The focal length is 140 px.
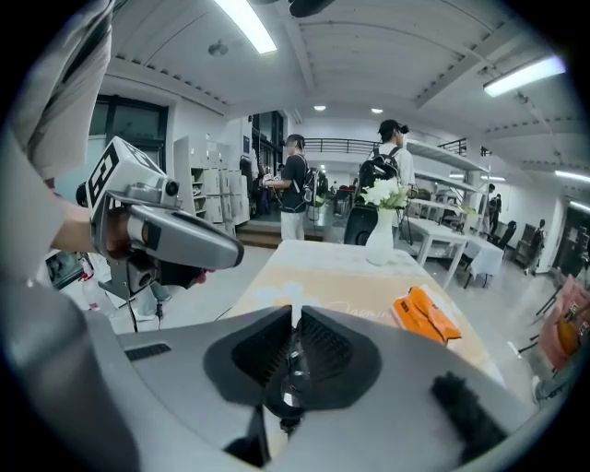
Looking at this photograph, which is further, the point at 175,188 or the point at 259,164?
the point at 259,164

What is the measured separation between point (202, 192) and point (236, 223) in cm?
87.5

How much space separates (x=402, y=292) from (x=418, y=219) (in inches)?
71.34

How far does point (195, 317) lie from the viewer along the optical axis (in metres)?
1.034

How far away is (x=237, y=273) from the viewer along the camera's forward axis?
174.3cm

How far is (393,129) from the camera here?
0.851 metres

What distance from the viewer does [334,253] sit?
1.829ft

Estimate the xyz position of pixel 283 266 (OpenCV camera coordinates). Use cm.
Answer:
(-4.6, 10.4, 47.0)

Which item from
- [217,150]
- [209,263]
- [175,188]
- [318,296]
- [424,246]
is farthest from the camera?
[217,150]

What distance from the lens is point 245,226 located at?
9.413ft

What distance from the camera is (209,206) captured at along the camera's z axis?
1.965 metres

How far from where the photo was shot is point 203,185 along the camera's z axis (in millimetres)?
1852

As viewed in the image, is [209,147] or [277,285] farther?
[209,147]

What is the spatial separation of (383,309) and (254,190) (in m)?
3.451

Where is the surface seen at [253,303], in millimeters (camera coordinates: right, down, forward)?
(-107, 164, 311)

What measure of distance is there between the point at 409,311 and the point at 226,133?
3762 mm

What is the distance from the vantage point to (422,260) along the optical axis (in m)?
1.133

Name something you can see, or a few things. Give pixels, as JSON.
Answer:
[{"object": "glasses", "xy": [288, 386]}]
